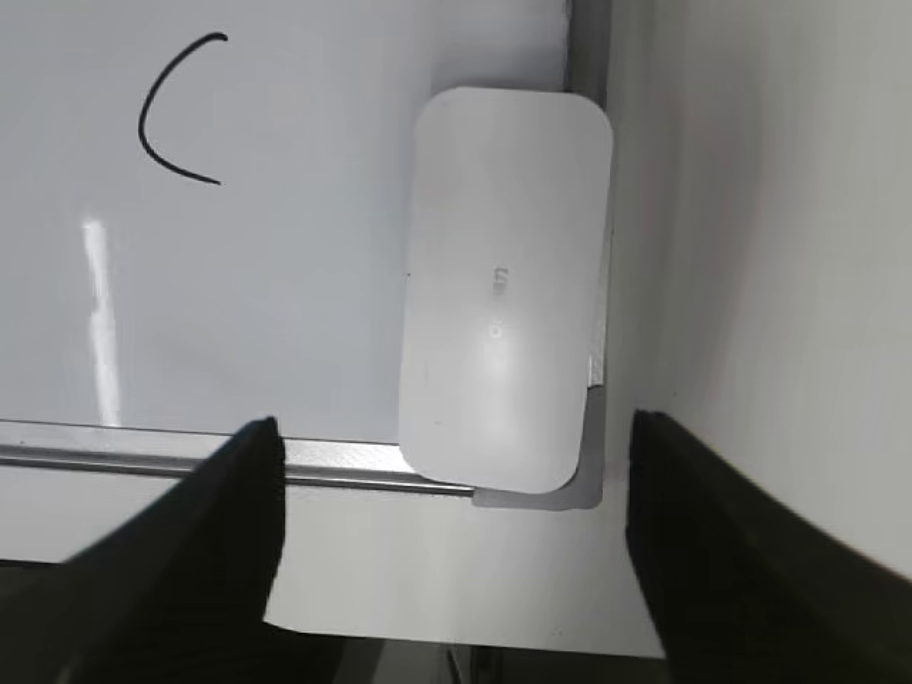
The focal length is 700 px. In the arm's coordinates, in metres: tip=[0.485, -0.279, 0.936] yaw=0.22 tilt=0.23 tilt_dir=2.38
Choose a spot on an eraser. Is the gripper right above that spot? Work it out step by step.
Eraser: at (502, 285)
Spot straight below the gripper: (491, 310)
Gap right in the picture ≈ 0.004 m
Gap up in the picture ≈ 0.008 m
Picture right, in the arm's axes = (cos(yaw), sin(yaw)) = (cos(0.22), sin(0.22)) = (0.976, 0.218)
Picture up, in the arm's axes = (-sin(yaw), cos(yaw)) = (-0.218, 0.976)
Move = gap right × picture right + gap up × picture up = 0.004 × (0.976, 0.218) + 0.008 × (-0.218, 0.976) = (0.002, 0.009) m
New position = tip + move = (0.485, -0.279) + (0.002, 0.009) = (0.487, -0.270) m
Length of the move = √(0.002² + 0.009²) = 0.009 m
Lined up (within 0.02 m)? 0.009 < 0.02, so yes
